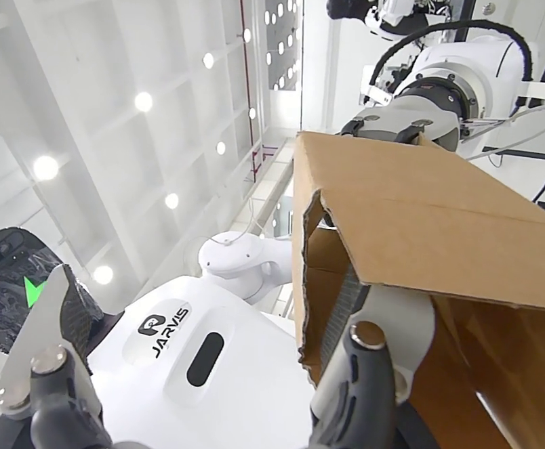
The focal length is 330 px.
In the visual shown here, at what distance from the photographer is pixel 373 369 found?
0.249 feet

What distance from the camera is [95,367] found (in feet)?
1.15

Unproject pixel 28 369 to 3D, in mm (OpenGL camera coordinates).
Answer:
(-63, -37, -73)

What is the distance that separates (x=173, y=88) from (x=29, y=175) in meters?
2.33

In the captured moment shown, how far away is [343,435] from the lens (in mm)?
65

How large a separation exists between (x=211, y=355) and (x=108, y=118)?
4.38 metres

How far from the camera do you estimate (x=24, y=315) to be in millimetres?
399

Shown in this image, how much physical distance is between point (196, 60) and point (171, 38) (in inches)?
22.15

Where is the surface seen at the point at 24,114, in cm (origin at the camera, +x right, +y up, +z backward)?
(-284.9, 128.5, -347.1)

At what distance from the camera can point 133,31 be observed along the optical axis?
13.621 ft

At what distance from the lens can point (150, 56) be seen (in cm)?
442.4

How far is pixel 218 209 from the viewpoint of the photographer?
5.94 m

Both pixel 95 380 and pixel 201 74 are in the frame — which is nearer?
pixel 95 380

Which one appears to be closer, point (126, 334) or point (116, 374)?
point (116, 374)

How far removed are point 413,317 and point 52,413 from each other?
92 millimetres

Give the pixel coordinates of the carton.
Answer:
(453, 217)

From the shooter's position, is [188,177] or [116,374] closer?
[116,374]

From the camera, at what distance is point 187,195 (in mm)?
5271
